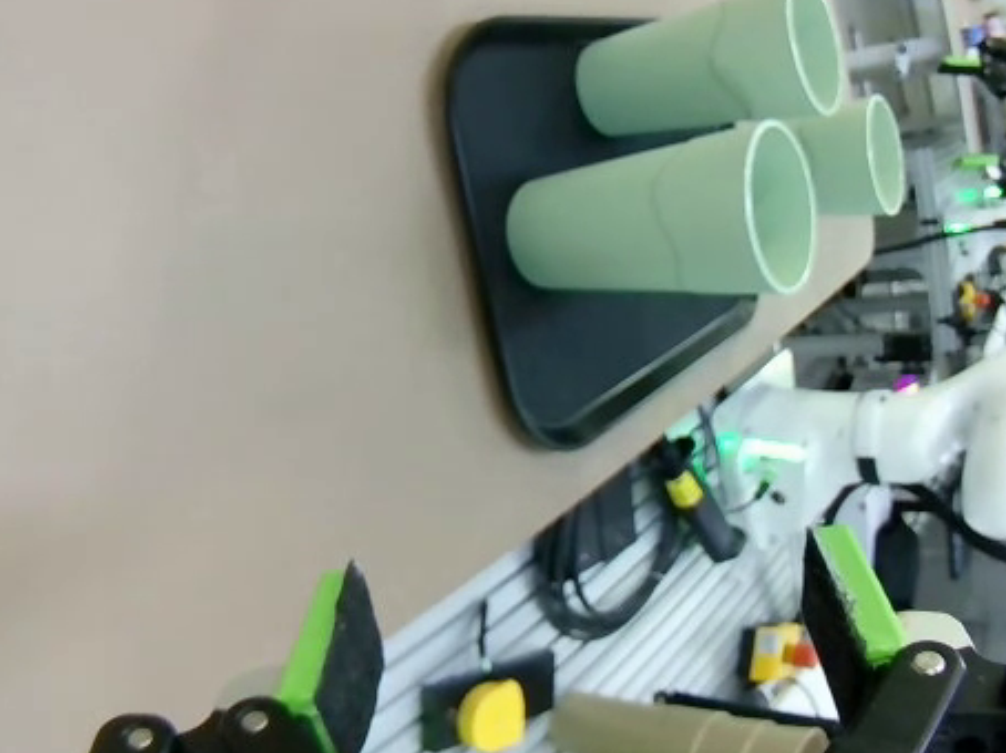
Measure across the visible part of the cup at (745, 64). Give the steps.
Physical span ≈ 17.2 cm
Edge pixels: (587, 118), (835, 35)
Span in the image = sqrt((835 - 587)^2 + (118 - 35)^2) = 262 px
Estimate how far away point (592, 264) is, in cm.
43.0
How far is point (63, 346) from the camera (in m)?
0.270
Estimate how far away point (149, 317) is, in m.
0.300
